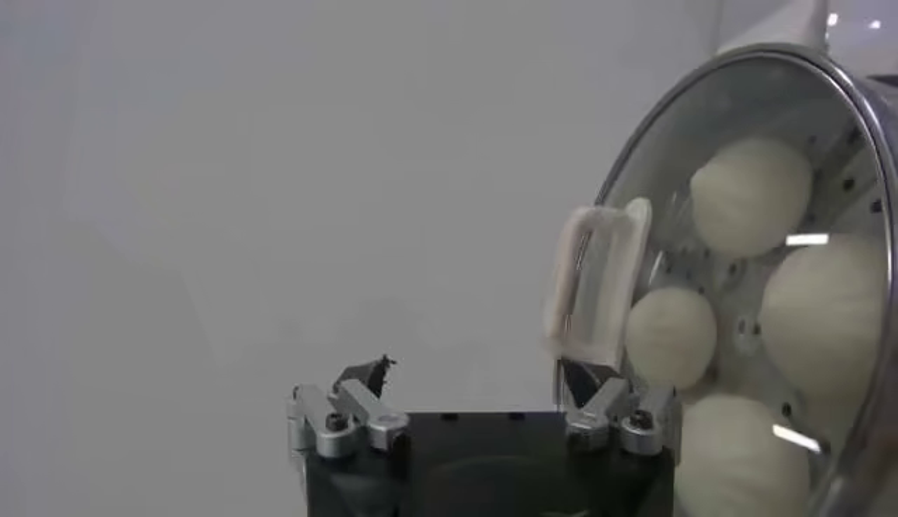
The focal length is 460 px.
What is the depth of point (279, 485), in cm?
52.5
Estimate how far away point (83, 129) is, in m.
0.513
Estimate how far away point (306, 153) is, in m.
0.551
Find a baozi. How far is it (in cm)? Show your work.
Pixel: (751, 195)
Endpoints: (712, 157), (787, 232)
Size in pixels = sqrt((787 - 712)**2 + (232 - 157)**2) = 106 px
Actual size ~ 7.5 cm
Distance from the camera = focal length * actual size / size in pixels = 460 * 7.5 / 106 = 32.5 cm
